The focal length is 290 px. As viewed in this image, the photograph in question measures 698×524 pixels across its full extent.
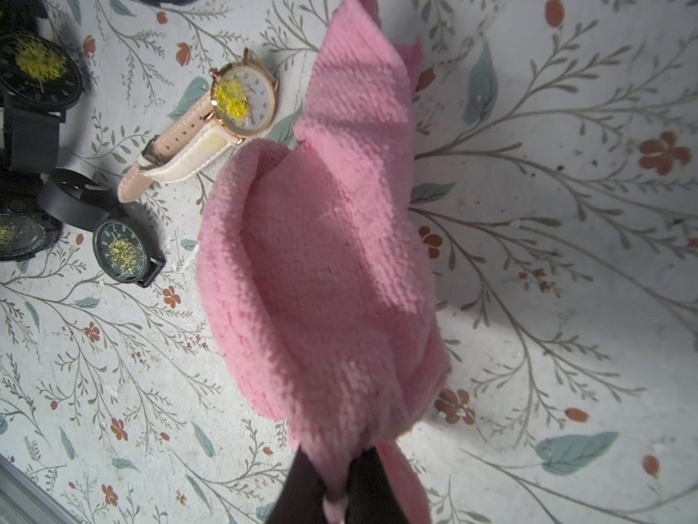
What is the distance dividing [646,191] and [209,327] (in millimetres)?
225

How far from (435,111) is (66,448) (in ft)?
1.233

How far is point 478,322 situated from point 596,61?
10.6cm

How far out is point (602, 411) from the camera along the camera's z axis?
130mm

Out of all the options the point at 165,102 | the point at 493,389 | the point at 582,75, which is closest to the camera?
the point at 582,75

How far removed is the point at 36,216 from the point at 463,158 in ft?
0.890

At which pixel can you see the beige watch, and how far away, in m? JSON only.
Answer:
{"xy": [242, 97], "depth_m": 0.138}

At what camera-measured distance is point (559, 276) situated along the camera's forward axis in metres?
0.128

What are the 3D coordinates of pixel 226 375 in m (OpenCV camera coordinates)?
(-0.079, 0.068, 0.187)

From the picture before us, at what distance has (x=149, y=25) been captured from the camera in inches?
6.58

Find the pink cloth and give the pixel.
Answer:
(319, 271)

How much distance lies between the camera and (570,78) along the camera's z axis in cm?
11.7

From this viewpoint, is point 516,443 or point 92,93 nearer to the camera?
point 516,443

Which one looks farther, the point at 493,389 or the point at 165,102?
the point at 165,102

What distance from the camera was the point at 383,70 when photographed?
0.345ft

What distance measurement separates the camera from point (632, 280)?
121 millimetres

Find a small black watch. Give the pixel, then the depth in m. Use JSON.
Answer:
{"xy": [121, 252], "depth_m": 0.182}

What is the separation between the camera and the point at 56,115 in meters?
0.175

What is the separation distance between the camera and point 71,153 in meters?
0.200

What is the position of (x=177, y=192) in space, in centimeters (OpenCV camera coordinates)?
(-10.7, -4.0, 17.8)
